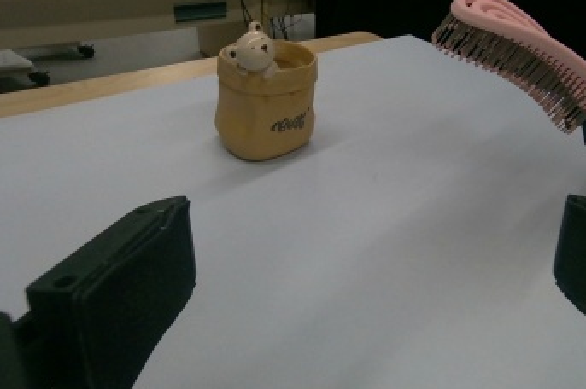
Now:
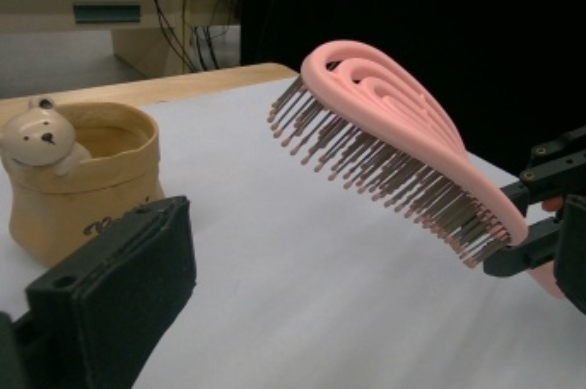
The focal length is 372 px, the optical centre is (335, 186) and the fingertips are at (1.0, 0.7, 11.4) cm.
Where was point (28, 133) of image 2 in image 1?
[253, 45]
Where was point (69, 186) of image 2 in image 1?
[267, 90]
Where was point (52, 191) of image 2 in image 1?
[257, 93]
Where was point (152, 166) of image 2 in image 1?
[312, 83]
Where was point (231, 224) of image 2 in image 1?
[357, 140]
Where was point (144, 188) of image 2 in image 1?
[306, 100]
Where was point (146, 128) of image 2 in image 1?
[304, 57]
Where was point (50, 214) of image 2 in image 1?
[253, 112]
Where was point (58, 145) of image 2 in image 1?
[269, 55]
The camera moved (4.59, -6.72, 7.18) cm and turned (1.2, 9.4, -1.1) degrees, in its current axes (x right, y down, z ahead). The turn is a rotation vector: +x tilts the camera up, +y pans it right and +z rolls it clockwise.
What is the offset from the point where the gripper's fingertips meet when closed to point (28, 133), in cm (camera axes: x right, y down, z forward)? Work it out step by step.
Same point in image 1: (253, 45)
Lens distortion: small
Without the rotation = (253, 45) rotated by (-1.2, -9.4, 1.1) degrees = (190, 45)
Parallax in x = 190 − 28 = 162 px
Pixels from centre = 190 − 335 = -145 px
Depth = (focal length × move right − pixels from centre × move ahead) ÷ parallax = (372 × 4.59 − (-145) × 7.18) ÷ 162 = (1707.48 − (-1041.1)) ÷ 162 = 2748.58 ÷ 162 = 17.0 cm
Right of the camera ≈ -14.2 cm
Down from the camera ≈ -2.4 cm
From the fingertips = (right, down, depth) − fingertips = (-14.2, -2.4, 17.0) − (1.0, 0.7, 11.4) = (-15.2, -3.1, 5.6) cm
Would closing now pinch that exact spot? no
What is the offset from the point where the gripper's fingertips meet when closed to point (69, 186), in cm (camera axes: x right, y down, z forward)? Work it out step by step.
Same point in image 1: (267, 90)
Lens distortion: small
Without the rotation = (267, 90) rotated by (-1.2, -9.4, 1.1) degrees = (204, 92)
Parallax in x = 204 − 69 = 135 px
Pixels from centre = 204 − 335 = -131 px
Depth = (focal length × move right − pixels from centre × move ahead) ÷ parallax = (372 × 4.59 − (-131) × 7.18) ÷ 135 = (1707.48 − (-940.58)) ÷ 135 = 2648.06 ÷ 135 = 19.6 cm
Right of the camera ≈ -14.2 cm
Down from the camera ≈ 0.0 cm
From the fingertips = (right, down, depth) − fingertips = (-14.2, 0.0, 19.6) − (1.0, 0.7, 11.4) = (-15.2, -0.7, 8.2) cm
Would closing now pinch that exact spot? no
